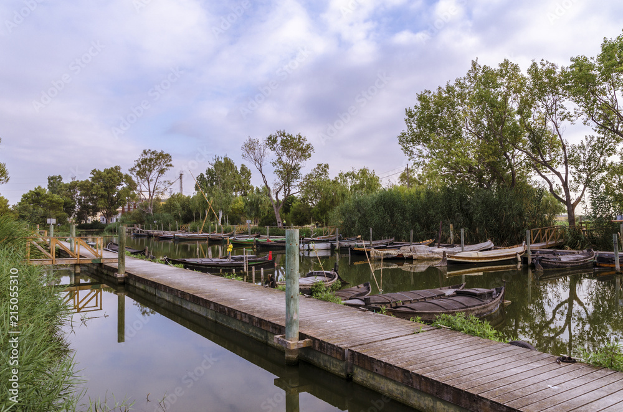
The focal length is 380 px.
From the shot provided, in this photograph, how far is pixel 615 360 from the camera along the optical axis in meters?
4.48

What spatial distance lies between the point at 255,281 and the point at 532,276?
1212 cm

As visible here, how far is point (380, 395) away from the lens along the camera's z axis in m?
4.88

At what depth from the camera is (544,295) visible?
1261 cm

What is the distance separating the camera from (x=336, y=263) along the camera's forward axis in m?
13.0

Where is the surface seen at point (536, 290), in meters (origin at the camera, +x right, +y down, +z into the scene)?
(7.88, 2.98, 13.35)

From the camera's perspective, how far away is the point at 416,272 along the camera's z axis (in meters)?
18.1

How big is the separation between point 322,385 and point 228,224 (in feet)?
143

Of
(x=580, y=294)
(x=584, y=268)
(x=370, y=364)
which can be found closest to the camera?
(x=370, y=364)

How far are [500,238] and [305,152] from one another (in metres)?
22.5

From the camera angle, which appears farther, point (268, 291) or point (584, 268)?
point (584, 268)

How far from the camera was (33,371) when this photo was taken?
12.1ft

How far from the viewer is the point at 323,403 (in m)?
5.20

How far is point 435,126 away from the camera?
30578mm

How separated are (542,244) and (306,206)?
83.0 ft

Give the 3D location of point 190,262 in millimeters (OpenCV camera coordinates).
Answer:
(-5360, 2494, 16875)

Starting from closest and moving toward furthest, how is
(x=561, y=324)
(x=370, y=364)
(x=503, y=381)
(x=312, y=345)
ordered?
(x=503, y=381) → (x=370, y=364) → (x=312, y=345) → (x=561, y=324)

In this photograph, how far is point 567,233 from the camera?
80.2 ft

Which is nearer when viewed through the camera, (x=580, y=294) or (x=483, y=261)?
(x=580, y=294)

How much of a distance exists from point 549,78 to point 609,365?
25819 mm

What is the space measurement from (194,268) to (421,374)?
1415 cm

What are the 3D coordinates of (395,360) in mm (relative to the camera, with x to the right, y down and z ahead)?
(1038, 1918, 4727)

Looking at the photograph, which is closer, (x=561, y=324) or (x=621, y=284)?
(x=561, y=324)
